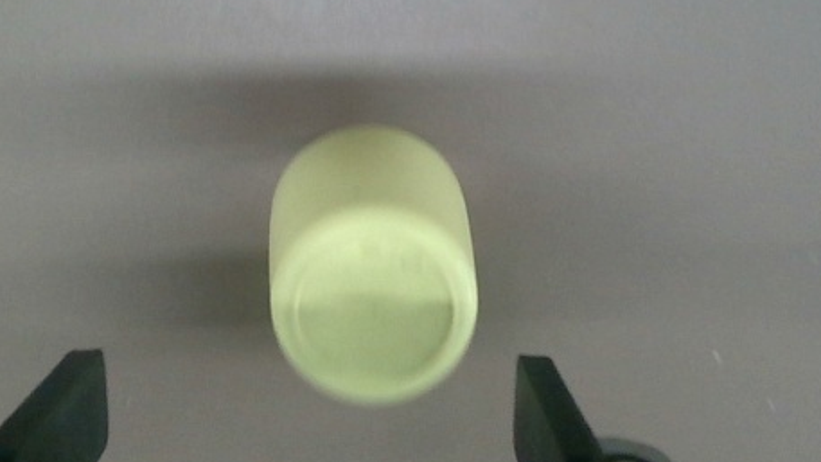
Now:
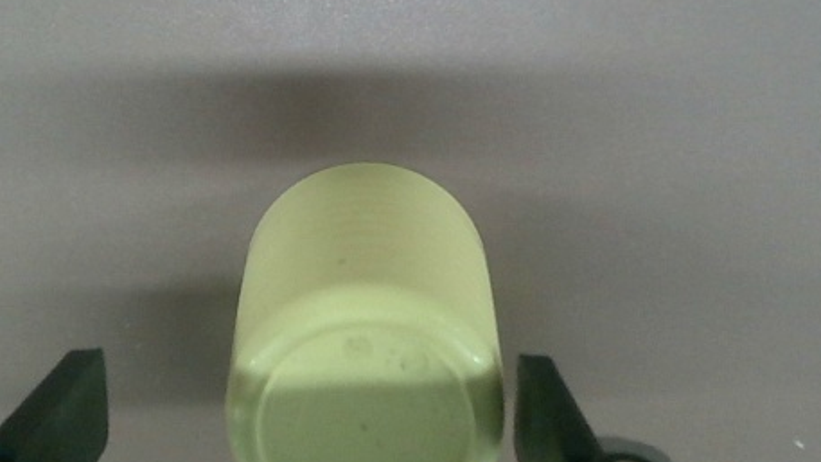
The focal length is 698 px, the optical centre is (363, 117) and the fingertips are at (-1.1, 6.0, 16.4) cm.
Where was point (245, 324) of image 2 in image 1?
[275, 252]
